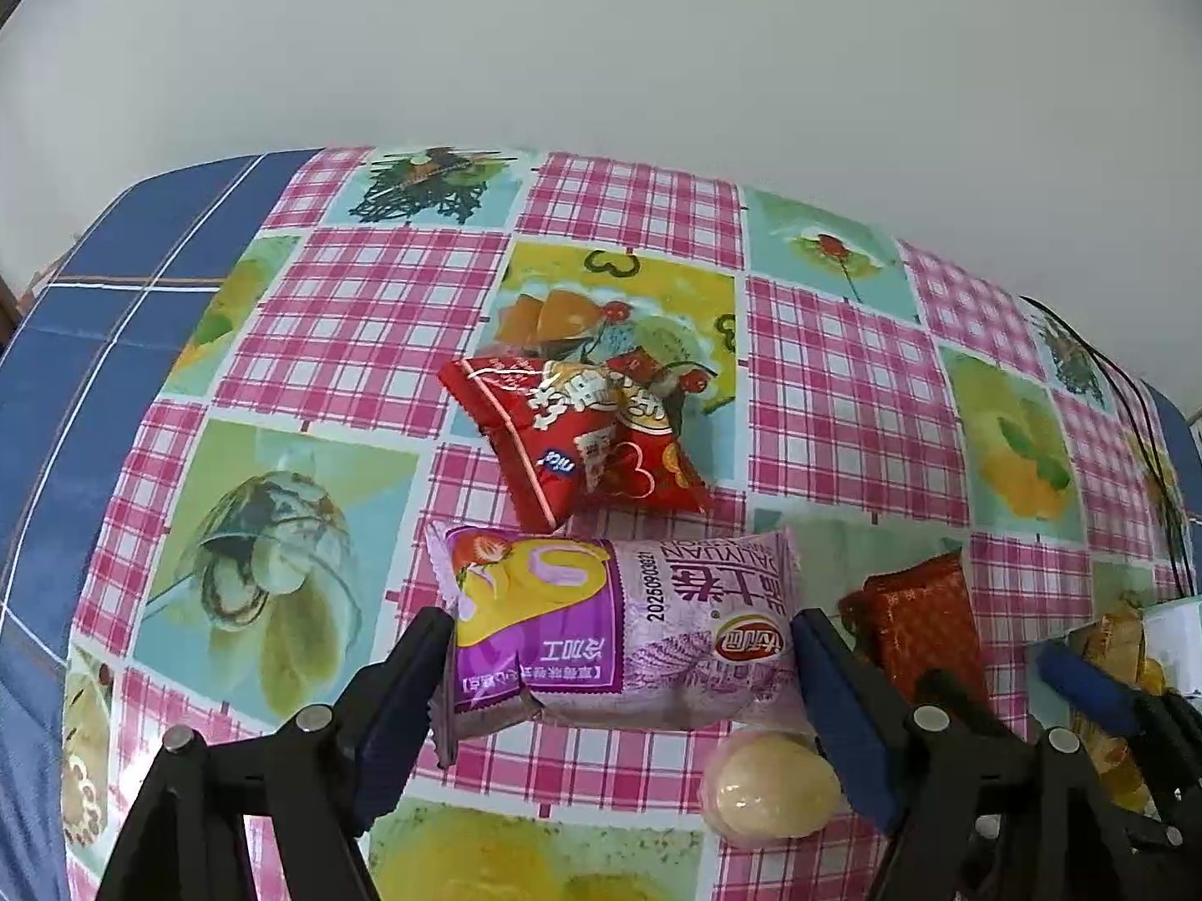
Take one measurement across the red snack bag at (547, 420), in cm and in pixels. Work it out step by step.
Physical size ≈ 4.2 cm
Edges: (494, 450), (613, 384)
Apparent size = sqrt((613 - 494)^2 + (450 - 384)^2) = 136 px
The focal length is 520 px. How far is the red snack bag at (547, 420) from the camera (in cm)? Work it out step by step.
Depth = focal length * physical size / apparent size = 520 * 4.2 / 136 = 16.1 cm
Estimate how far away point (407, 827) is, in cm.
13.1
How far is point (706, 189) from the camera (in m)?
0.279
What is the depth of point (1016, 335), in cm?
28.0
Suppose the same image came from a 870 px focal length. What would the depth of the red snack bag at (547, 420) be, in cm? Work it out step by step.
Depth = focal length * physical size / apparent size = 870 * 4.2 / 136 = 26.9 cm
